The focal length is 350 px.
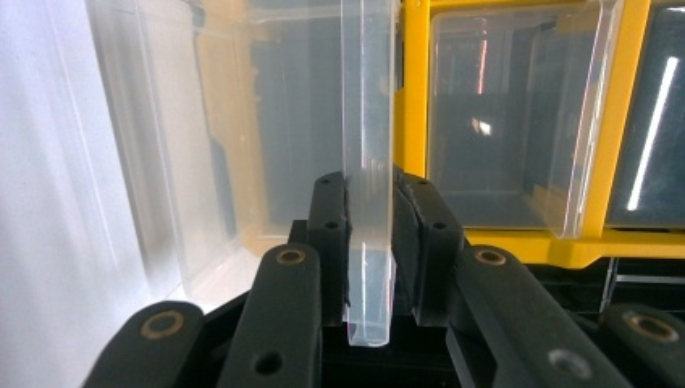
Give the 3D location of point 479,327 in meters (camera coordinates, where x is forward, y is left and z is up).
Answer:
(0.063, -0.025, -0.024)

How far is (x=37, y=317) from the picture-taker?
0.342 ft

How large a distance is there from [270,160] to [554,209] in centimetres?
16.6

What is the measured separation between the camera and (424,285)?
82 mm

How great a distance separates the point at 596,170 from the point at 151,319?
0.667 feet

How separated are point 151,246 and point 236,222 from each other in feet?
0.21

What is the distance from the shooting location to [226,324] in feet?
0.23

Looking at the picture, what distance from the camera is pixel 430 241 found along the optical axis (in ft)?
0.26

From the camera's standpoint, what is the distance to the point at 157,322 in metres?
0.06

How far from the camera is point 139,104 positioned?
145mm

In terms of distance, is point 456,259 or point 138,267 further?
point 138,267

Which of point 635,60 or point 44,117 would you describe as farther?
point 635,60

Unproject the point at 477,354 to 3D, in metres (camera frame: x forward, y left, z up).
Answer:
(0.069, -0.027, -0.032)

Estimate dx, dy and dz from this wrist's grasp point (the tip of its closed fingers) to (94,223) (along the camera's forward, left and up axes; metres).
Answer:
(0.011, 0.096, -0.002)

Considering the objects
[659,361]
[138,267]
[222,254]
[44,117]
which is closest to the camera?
[659,361]

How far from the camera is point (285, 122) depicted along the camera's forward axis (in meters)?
0.20

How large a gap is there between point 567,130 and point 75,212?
9.03 inches

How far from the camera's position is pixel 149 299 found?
0.491 feet

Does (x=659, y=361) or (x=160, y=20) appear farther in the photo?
(x=160, y=20)

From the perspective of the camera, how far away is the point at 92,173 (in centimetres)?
12.3

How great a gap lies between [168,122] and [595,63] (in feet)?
0.67

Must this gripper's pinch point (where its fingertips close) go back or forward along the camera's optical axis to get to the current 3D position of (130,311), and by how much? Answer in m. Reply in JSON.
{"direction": "forward", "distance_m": 0.027}

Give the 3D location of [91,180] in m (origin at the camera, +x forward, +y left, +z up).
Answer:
(0.122, 0.087, 0.005)

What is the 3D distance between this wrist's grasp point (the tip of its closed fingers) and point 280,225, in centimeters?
11.7

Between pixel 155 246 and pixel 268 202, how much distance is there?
7.4cm

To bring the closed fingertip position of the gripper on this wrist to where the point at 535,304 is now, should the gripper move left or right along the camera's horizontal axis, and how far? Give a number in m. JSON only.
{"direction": "right", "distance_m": 0.025}

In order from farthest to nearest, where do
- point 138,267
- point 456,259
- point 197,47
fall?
point 197,47 > point 138,267 > point 456,259
